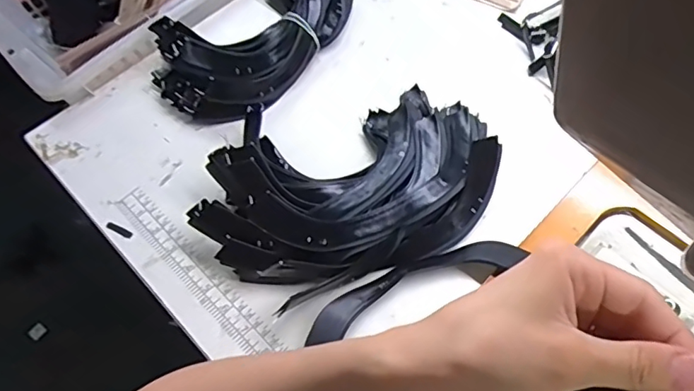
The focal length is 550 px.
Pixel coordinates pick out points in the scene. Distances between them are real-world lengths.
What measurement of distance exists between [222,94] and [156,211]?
0.383 feet

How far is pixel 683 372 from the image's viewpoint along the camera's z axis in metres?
0.190

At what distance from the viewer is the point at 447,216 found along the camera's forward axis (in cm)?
43.0

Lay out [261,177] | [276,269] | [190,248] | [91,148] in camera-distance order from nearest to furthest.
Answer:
[276,269] < [261,177] < [190,248] < [91,148]

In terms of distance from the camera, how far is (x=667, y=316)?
20.4cm

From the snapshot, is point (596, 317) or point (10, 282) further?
point (10, 282)

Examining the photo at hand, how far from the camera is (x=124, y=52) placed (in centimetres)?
57.1

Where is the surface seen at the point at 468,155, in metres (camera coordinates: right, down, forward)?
(0.099, -0.032, 0.435)

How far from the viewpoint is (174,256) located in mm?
477

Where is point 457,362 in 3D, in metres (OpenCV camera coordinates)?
(0.043, 0.064, 0.203)

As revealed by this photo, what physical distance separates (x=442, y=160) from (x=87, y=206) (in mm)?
309

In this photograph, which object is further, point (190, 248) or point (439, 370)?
point (190, 248)

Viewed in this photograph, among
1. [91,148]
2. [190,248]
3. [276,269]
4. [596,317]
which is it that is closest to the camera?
[596,317]

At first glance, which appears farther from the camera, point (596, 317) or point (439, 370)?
point (596, 317)

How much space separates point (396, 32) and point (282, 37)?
11.7cm

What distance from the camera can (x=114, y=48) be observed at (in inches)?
22.19

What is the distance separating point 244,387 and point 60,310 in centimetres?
128.6

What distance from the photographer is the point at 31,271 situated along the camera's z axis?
143.8 centimetres

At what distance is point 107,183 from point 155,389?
0.249 metres

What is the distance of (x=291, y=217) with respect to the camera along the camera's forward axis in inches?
16.61

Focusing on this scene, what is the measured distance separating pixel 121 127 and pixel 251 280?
0.206 metres

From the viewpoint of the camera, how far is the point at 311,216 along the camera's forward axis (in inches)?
16.42

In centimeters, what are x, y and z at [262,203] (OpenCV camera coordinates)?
(-6.1, 0.7, 43.1)
